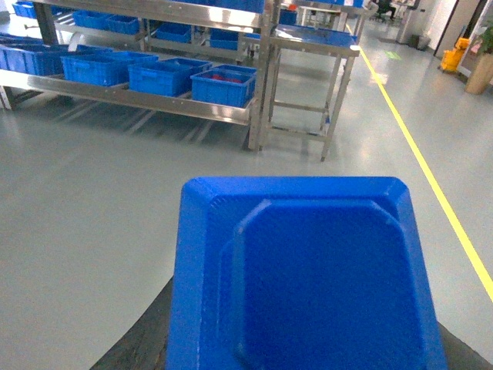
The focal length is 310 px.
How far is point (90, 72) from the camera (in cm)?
201.7
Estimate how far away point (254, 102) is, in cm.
208.7
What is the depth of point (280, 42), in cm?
187.1
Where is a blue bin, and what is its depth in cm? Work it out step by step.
Pixel: (225, 88)
Opposite edges: (192, 82), (251, 92)
Size in the image = sqrt((251 - 192)^2 + (92 - 82)^2) = 60 px
Physical size ≈ 39.5 cm
Depth = focal length * physical size / size in the image = 310 * 39.5 / 60 = 204.1 cm
